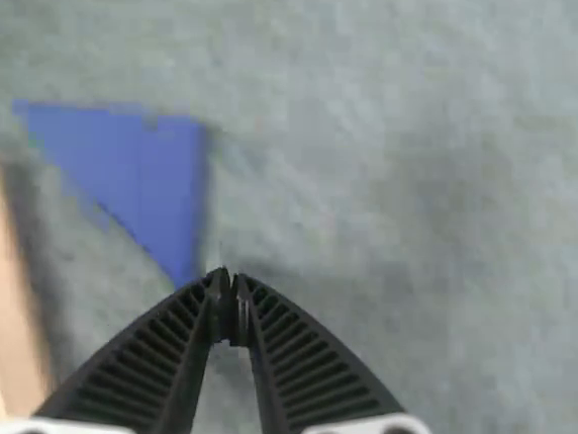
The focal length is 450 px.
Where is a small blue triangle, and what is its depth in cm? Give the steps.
Pixel: (138, 166)
Edges: (94, 201), (178, 116)
Size in the image = √((178 - 94)² + (201 - 116)²) = 120 px
True size ≈ 3.4 cm
Depth = focal length · true size / size in the image = 450 · 3.4 / 120 = 12.8 cm
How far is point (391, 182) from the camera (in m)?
0.15
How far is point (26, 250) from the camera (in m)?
0.12
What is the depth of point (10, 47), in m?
0.12
